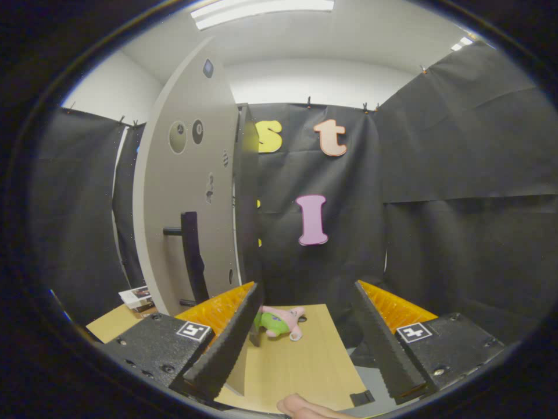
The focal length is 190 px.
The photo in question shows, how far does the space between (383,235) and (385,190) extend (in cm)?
31.1

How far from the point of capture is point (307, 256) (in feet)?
3.371

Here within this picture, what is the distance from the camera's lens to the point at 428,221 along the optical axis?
2.033 ft

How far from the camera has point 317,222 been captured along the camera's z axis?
3.345 ft

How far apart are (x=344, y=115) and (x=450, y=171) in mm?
841

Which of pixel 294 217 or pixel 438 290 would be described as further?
pixel 294 217

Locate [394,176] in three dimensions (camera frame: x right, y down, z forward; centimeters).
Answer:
(62.3, -21.2, 87.0)

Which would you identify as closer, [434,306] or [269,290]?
[434,306]

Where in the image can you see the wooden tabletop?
(299, 366)

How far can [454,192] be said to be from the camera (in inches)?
18.09

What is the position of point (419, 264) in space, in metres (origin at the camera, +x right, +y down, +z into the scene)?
(0.646, 0.299, 0.653)

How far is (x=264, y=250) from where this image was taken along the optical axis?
1.043 m

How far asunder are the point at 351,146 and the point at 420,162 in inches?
18.57

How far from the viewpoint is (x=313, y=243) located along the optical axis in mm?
1013

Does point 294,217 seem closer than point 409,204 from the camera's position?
No

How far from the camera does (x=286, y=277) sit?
3.385 feet

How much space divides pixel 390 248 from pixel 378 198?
0.344m

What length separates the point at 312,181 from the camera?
1.047m
